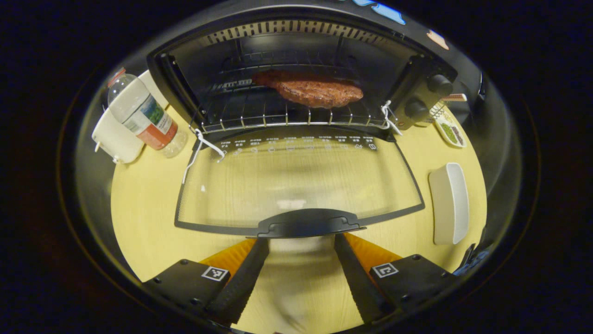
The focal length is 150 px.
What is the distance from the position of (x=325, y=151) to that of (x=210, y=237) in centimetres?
20.2

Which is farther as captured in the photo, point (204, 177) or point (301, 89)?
point (204, 177)

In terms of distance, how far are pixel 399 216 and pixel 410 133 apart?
0.19 meters

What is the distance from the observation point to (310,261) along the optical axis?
141 millimetres

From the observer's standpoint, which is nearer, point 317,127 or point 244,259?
point 244,259

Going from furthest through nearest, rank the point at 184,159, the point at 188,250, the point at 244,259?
the point at 184,159 → the point at 188,250 → the point at 244,259

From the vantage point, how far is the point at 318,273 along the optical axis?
0.439 feet

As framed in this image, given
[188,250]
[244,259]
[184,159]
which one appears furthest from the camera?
[184,159]

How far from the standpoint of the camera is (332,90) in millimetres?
139

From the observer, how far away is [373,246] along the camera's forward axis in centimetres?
10.0

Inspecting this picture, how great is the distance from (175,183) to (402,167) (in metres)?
0.37

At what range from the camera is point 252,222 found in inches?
6.18

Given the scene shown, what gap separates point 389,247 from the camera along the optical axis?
14.3cm

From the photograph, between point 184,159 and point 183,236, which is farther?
point 184,159

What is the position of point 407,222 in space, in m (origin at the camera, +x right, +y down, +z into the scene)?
(0.161, 0.086, 0.157)

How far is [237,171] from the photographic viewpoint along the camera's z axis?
183 mm

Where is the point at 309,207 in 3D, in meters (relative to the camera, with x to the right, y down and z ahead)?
(0.015, 0.048, 0.165)

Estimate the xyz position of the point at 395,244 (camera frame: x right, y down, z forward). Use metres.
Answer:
(0.135, 0.115, 0.144)

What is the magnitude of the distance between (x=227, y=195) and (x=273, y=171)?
0.227 ft

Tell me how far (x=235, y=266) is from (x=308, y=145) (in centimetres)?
17.8

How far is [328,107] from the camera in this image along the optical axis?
0.15 m

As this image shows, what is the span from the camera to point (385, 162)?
19.2cm

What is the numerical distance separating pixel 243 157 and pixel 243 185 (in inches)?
1.69
